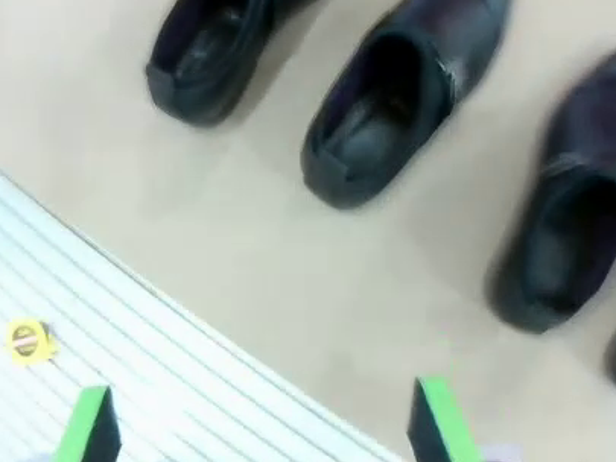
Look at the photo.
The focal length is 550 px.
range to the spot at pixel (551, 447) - 42.4 cm
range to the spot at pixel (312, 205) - 45.3 cm
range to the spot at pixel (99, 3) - 47.9 cm
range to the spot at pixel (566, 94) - 43.1 cm
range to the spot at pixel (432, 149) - 44.4 cm
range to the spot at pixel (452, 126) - 44.3 cm
